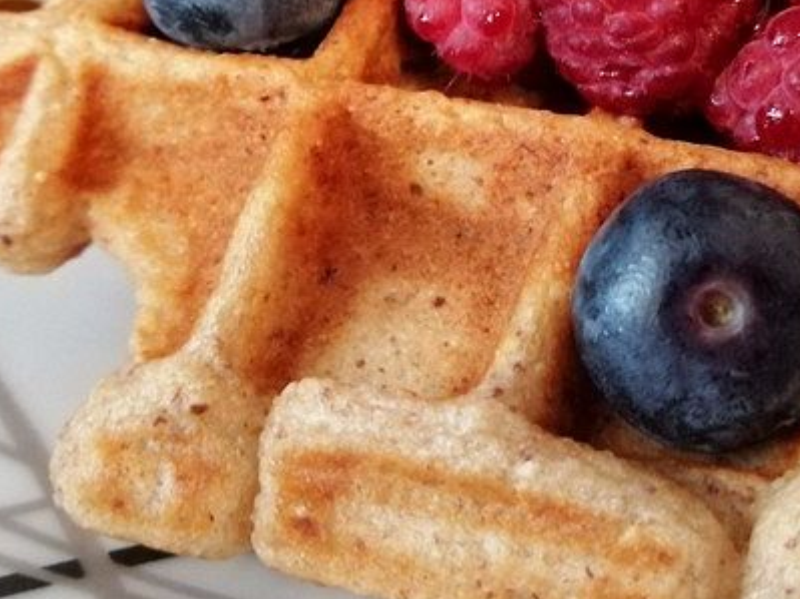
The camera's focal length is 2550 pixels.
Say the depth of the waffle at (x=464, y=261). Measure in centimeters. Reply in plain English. 17.8 centimetres, roughly.
